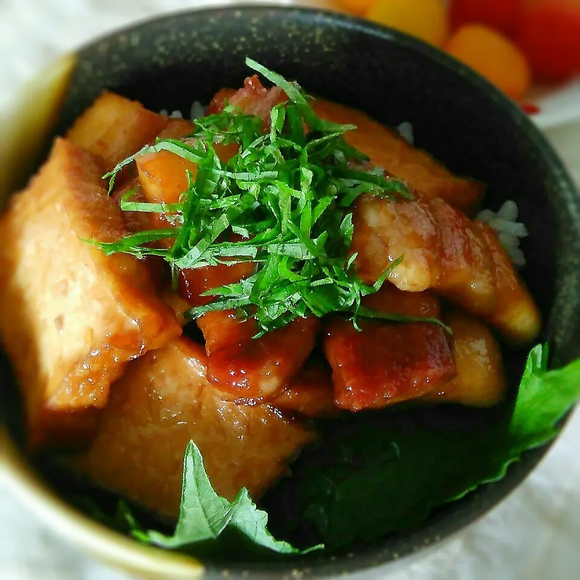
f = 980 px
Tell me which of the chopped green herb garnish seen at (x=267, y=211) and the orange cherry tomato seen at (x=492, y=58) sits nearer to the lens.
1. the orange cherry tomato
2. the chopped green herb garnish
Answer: 2
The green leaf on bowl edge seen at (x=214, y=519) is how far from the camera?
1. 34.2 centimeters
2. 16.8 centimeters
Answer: 2
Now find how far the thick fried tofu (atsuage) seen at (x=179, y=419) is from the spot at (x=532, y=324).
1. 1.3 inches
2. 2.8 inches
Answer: 2
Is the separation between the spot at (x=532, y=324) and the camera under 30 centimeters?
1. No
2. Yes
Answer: 2
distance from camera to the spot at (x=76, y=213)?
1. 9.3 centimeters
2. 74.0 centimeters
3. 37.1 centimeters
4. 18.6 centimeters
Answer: 4
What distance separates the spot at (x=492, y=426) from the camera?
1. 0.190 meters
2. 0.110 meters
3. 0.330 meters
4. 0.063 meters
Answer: 1
